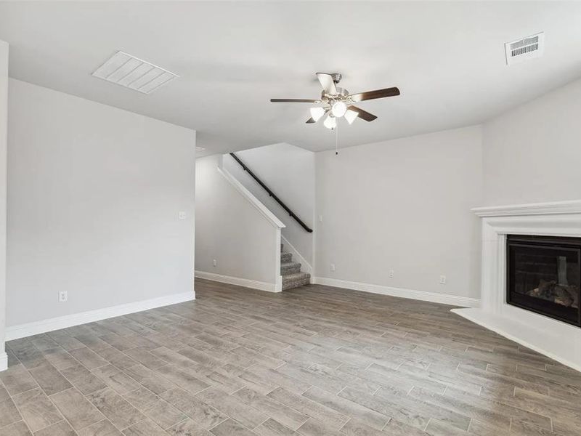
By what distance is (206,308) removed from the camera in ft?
14.4

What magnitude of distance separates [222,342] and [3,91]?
2.90m

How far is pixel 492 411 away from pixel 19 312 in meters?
4.35

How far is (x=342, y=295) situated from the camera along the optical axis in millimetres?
5214

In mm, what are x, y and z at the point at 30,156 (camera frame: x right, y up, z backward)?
(-2753, 651, -3383)

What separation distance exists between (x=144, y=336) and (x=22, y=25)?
2897mm

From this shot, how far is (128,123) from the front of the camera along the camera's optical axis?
419cm

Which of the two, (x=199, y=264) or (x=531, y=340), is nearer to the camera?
(x=531, y=340)

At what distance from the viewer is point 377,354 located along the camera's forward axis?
112 inches

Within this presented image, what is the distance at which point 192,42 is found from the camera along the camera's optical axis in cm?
250

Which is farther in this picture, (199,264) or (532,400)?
(199,264)

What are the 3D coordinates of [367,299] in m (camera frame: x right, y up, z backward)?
(1.25, -1.32, -4.96)

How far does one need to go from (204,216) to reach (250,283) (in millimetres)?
1902

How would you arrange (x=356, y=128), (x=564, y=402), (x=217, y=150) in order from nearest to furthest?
(x=564, y=402)
(x=356, y=128)
(x=217, y=150)

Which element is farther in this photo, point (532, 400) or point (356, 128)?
point (356, 128)

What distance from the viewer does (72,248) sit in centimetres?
367

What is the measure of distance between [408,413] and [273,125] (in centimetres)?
380

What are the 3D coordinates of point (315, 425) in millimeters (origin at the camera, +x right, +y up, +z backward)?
(154, -1256, -1858)

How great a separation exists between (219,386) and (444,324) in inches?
109

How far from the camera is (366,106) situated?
3.73 metres

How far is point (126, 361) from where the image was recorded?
2747 millimetres

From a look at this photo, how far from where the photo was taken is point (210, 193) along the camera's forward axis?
6.58 metres

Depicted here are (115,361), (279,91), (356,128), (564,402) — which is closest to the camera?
(564,402)
